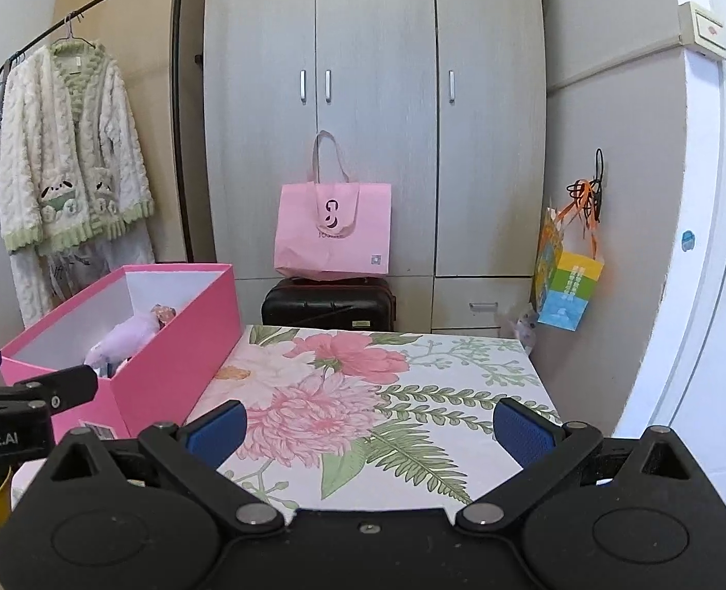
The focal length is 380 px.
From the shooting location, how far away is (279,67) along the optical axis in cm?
96.4

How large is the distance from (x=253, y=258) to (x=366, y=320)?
438 millimetres

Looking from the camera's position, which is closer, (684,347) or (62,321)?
(62,321)

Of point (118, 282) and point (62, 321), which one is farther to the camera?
point (118, 282)

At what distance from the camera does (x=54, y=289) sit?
3.977ft

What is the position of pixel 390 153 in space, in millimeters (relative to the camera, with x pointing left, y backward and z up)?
(-78, -1061, 411)

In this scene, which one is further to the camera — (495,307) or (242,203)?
(495,307)

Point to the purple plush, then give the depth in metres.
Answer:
[128,335], 0.367 metres

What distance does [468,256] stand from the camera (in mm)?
1177

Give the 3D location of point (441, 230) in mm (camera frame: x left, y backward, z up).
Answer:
(-238, -1146, 197)

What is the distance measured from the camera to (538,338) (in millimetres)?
1155

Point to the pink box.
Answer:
(167, 358)

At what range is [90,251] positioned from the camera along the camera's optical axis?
1.211 meters

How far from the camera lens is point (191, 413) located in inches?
14.94

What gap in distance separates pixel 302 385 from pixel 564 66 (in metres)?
1.125

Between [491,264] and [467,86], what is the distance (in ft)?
1.847

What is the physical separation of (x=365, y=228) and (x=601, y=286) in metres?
0.616

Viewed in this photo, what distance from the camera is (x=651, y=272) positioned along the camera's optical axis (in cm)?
56.0

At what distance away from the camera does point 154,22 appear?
94.9 cm

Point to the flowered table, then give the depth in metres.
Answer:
[388,379], 0.449 metres
